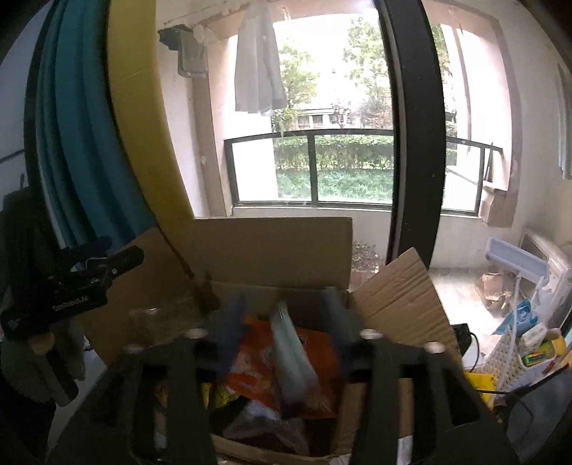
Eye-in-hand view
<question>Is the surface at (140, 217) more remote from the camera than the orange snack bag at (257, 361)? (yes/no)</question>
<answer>yes</answer>
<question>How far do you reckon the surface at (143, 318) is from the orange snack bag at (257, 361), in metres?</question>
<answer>It's about 0.170m.</answer>
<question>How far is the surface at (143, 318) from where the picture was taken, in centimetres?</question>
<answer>I'd say 24.9cm.</answer>
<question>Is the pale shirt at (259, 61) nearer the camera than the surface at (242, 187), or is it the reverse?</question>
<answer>The pale shirt at (259, 61).</answer>
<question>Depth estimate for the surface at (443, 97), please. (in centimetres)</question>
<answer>Around 19.5cm.</answer>
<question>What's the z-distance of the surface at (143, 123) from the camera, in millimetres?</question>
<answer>About 235mm.</answer>
